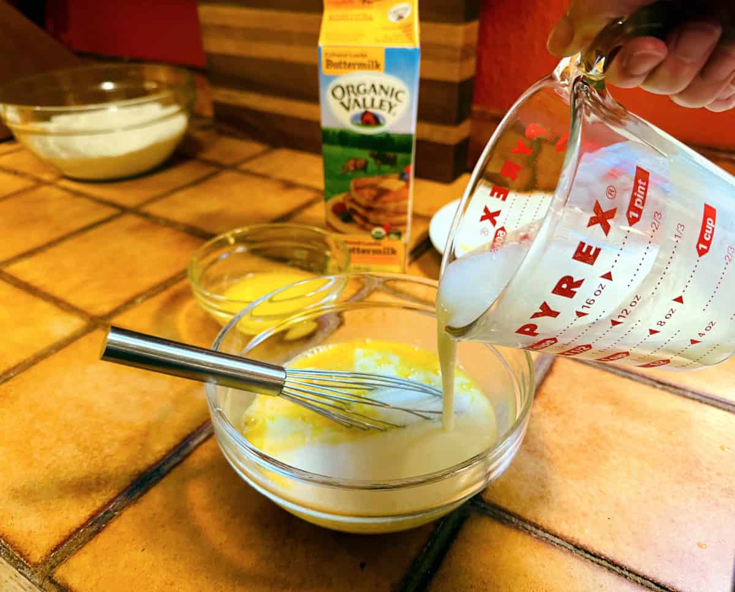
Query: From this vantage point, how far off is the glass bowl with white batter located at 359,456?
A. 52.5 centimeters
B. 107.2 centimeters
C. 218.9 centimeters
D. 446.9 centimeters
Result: A
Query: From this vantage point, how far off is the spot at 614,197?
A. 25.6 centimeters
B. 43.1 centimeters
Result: B
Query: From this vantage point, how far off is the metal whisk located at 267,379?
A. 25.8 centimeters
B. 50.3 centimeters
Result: B
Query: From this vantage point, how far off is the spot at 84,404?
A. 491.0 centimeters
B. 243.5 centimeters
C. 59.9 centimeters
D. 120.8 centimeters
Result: C
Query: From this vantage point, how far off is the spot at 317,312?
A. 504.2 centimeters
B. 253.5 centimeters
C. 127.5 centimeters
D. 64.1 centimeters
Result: D
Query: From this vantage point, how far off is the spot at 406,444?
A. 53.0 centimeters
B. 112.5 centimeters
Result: A
